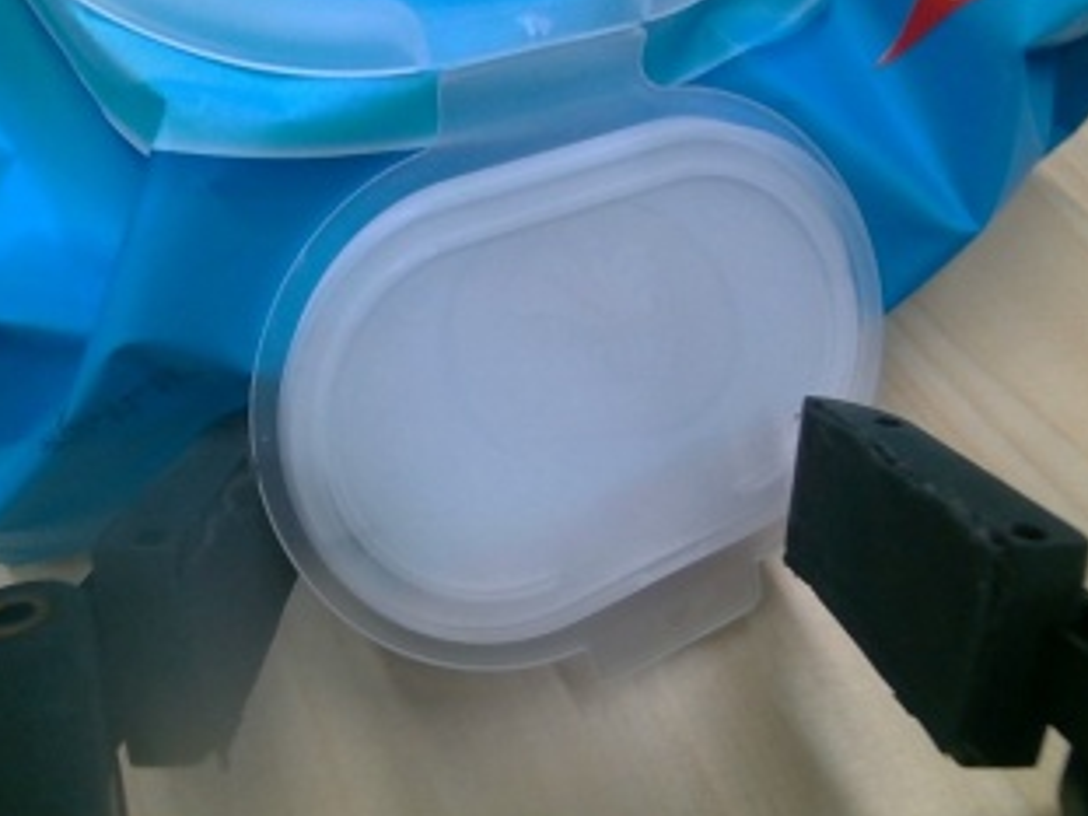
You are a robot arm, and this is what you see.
(1) Planning a pinch grasp on the lid at (554, 348): how wide is it? (in inches) No need to be exact.
Solution: Maybe 3 inches.
(2) Range to the lid at (554, 348)? (in inches) No need to be exact.
Solution: 3 inches.
